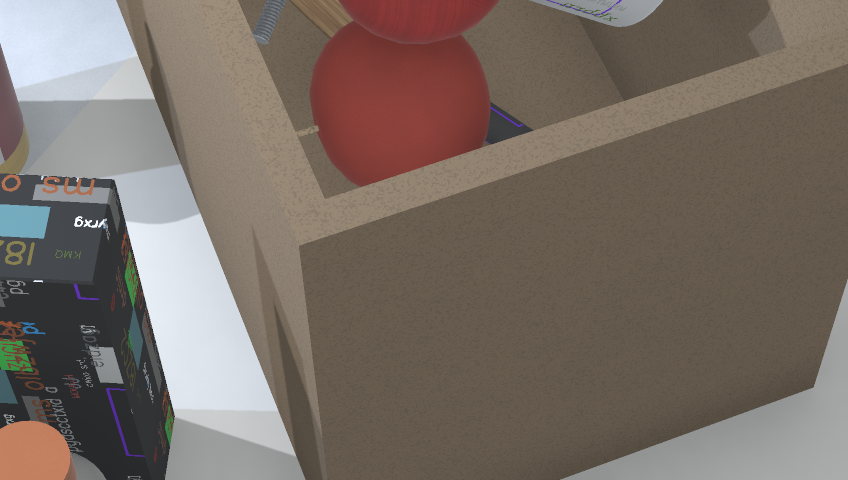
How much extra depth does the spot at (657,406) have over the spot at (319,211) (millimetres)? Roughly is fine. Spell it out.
one hundred seventy-five millimetres
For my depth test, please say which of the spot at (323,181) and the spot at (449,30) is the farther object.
the spot at (323,181)
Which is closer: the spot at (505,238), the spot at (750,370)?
the spot at (505,238)
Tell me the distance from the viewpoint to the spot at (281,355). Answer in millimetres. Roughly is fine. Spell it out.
seven hundred seven millimetres
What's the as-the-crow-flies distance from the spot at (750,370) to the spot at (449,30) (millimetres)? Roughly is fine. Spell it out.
one hundred seventy-two millimetres
